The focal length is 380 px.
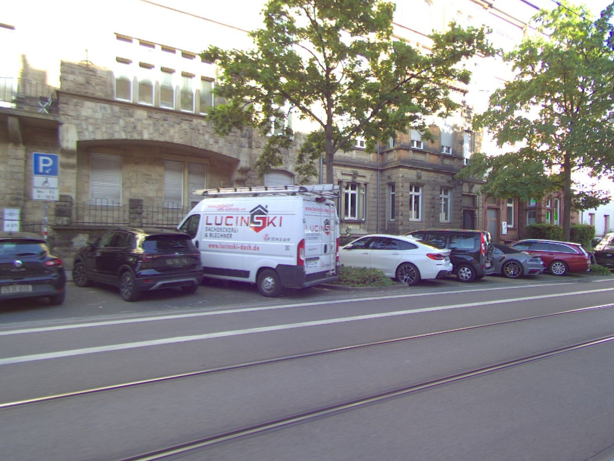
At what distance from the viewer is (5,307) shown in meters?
7.30

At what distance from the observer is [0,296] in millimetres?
7041

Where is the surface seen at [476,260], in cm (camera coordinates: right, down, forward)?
(584, 99, 1297)

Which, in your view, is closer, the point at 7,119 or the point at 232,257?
the point at 232,257

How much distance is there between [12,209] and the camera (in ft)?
42.3

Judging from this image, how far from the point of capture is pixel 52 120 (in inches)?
533

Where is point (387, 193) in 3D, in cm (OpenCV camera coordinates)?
(457, -203, 2156)

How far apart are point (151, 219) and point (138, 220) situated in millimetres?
2139

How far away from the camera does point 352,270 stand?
11372mm

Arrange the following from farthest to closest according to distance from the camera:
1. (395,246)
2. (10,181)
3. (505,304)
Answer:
(10,181)
(395,246)
(505,304)

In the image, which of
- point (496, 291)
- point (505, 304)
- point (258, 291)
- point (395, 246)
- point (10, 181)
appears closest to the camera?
point (505, 304)

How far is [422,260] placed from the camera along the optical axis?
38.7ft

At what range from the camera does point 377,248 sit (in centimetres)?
1258

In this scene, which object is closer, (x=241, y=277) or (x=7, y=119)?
(x=241, y=277)

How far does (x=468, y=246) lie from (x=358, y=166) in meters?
9.24

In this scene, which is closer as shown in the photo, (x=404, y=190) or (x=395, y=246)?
(x=395, y=246)

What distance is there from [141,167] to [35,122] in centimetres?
367

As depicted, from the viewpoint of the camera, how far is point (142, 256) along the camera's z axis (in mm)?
8407

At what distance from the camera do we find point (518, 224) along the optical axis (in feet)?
92.5

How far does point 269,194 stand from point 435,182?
14.0 metres

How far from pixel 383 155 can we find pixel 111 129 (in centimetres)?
1366

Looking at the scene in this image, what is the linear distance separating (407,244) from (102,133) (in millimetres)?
11330

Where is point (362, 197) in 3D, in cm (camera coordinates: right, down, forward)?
(317, -178, 2151)
